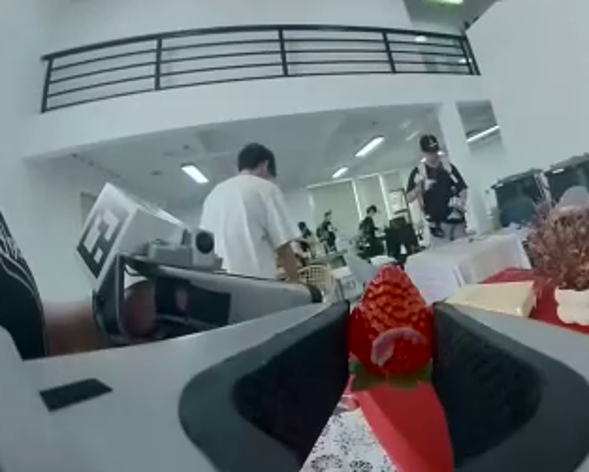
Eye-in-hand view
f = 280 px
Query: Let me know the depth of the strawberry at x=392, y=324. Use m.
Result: 0.097 m
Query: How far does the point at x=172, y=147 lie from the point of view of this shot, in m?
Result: 3.700 m
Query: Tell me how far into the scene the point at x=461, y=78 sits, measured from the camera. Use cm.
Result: 319.9 cm
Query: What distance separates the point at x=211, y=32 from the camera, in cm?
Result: 309.4 cm
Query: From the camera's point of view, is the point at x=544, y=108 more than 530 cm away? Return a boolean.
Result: false
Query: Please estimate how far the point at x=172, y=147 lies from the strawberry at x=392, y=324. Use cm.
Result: 412.2 cm
